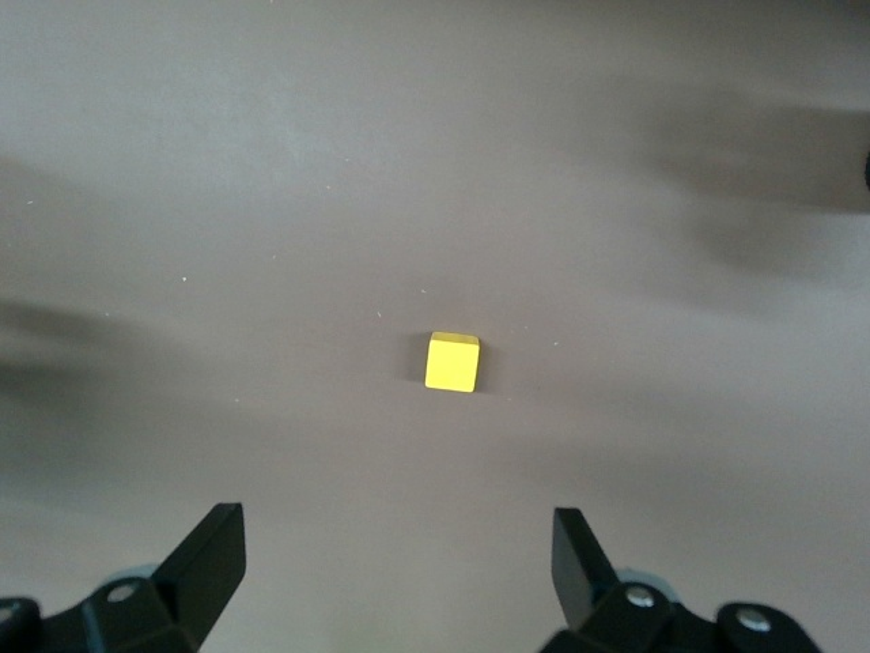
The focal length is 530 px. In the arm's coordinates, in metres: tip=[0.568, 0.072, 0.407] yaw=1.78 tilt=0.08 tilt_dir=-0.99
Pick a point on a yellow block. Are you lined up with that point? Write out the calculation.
Yellow block: pixel (454, 353)
Going straight down, the gripper lands at: (452, 328)
Gap right in the image: about 0.004 m
Gap up in the image: about -0.017 m
Image right, in the arm's axes = (cos(yaw), sin(yaw)) = (cos(1.78), sin(1.78)) = (-0.208, 0.978)
Image up, in the arm's axes = (-sin(yaw), cos(yaw)) = (-0.978, -0.208)
Move = gap right * image right + gap up * image up = 0.004 * (-0.208, 0.978) + (-0.017) * (-0.978, -0.208) = (0.016, 0.007) m
New position = tip + move = (0.568, 0.072) + (0.016, 0.007) = (0.584, 0.079) m
Length of the move = sqrt(0.016^2 + 0.007^2) = 0.017 m
Lined up (within 0.02 m)? 0.017 < 0.02, so yes
